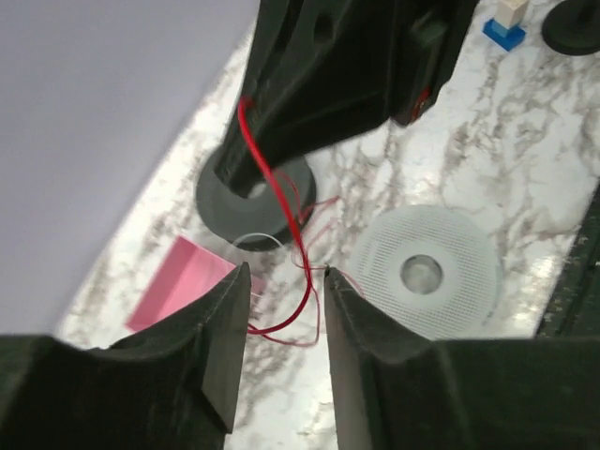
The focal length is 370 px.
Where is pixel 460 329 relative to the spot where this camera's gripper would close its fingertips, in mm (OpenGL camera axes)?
(207, -108, -315)

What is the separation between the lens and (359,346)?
7.1 cm

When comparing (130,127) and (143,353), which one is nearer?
(143,353)

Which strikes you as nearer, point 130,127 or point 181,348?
point 181,348

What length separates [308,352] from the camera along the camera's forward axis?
56.4 centimetres

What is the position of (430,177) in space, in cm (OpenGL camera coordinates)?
(21.0, 8.5, -60.0)

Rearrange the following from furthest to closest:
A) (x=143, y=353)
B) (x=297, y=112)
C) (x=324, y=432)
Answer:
1. (x=324, y=432)
2. (x=297, y=112)
3. (x=143, y=353)

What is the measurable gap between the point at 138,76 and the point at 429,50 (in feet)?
2.080

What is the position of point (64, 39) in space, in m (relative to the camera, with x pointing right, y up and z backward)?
(-0.336, 0.267, -0.511)

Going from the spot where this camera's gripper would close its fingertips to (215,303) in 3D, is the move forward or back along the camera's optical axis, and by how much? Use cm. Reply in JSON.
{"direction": "back", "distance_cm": 4.6}

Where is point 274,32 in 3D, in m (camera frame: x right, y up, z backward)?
(-0.010, 0.071, -0.131)

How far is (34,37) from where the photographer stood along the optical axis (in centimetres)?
48.0

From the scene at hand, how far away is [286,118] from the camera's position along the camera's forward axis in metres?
0.146

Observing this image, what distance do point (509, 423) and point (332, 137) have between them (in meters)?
0.152

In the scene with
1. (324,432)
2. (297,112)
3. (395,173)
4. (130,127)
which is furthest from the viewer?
(130,127)

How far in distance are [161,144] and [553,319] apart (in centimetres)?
73.6

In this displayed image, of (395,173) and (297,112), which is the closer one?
(297,112)

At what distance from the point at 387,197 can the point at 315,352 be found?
27.4 centimetres

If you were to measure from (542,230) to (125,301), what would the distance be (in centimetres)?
70.4

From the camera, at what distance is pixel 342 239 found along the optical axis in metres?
0.605

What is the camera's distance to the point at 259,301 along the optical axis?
608 mm

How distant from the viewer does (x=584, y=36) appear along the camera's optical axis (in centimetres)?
59.5

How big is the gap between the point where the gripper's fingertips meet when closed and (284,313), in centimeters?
45.9

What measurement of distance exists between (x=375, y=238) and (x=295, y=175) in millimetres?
164

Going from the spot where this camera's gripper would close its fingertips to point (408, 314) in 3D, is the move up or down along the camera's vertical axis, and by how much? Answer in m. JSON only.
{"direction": "down", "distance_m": 0.093}

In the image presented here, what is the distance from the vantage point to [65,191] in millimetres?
605

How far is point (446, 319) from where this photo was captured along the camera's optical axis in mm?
472
